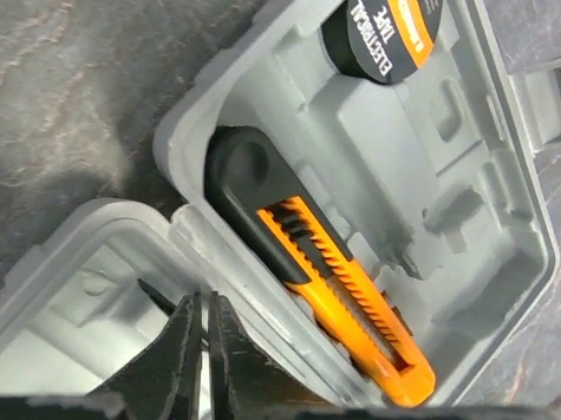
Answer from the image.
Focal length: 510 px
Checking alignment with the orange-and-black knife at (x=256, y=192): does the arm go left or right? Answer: right
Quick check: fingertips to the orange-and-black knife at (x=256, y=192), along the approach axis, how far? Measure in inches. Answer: 1
